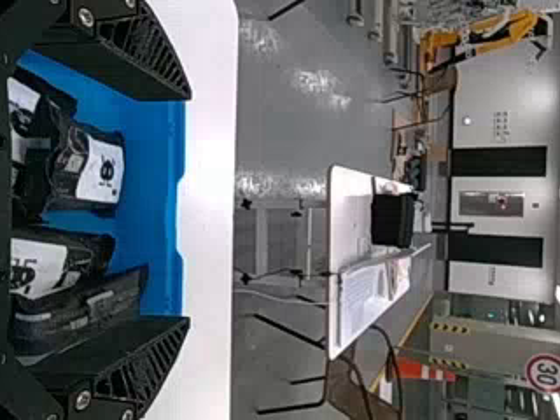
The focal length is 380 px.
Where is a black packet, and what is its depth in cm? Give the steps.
Pixel: (60, 258)
Edge pixels: (60, 299), (63, 231)
Size in the image = √((63 − 60)² + (299 − 231)²) = 68 px
True size ≈ 5.9 cm
Distance = focal length × true size ÷ size in the image = 380 × 5.9 ÷ 68 = 33.0 cm
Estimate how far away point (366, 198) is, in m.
1.433
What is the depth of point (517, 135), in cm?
756.8
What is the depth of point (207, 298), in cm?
55.5
